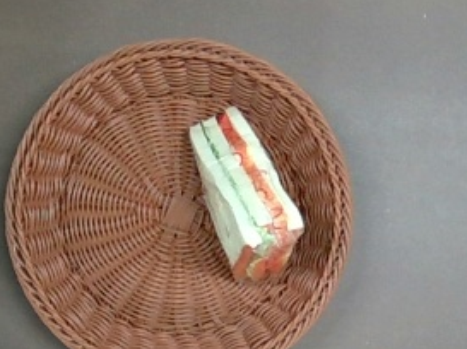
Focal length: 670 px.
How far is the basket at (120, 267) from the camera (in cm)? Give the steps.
Physical size ≈ 28.9 cm
Edges: (5, 212), (351, 212)
Size in pixels = 351 - 5 = 346 px
Distance from the camera = focal length · physical size / size in pixels = 670 · 28.9 / 346 = 56.0 cm
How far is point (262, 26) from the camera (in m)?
0.60
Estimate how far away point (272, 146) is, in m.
0.60
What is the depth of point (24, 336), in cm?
60.8
